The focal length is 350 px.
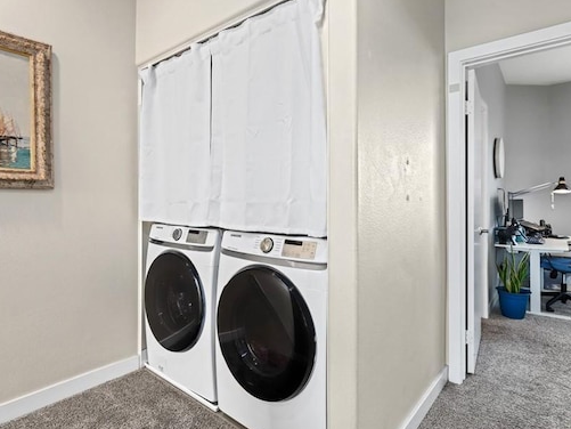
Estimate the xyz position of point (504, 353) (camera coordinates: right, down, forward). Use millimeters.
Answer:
(1672, 1054, 2684)

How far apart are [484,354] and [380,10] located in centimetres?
252

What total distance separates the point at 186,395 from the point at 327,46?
2.01 m

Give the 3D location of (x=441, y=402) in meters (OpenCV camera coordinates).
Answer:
(0.90, 1.08, 2.04)

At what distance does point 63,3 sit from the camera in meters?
2.03

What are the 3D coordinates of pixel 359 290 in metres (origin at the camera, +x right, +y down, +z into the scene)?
(0.28, 0.29, 1.34)

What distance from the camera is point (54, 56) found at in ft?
6.59

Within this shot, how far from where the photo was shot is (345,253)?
4.41ft

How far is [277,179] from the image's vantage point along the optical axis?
158 cm

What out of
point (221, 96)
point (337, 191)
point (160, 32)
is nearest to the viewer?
point (337, 191)

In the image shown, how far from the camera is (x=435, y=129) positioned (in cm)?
211

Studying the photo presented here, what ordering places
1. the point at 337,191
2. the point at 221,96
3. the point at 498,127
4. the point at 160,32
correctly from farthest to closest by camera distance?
the point at 498,127, the point at 160,32, the point at 221,96, the point at 337,191

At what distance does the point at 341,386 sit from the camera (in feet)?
4.53

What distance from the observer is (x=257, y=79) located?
1636mm

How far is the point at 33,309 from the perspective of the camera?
199 centimetres

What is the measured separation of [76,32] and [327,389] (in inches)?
93.8

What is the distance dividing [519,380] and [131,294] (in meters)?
2.62

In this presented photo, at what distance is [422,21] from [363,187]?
1.18m

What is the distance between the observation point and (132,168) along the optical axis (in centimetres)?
240

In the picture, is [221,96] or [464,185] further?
[464,185]

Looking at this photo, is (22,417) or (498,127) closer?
(22,417)

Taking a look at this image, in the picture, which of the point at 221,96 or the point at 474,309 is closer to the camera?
the point at 221,96

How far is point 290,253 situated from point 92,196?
1434 millimetres
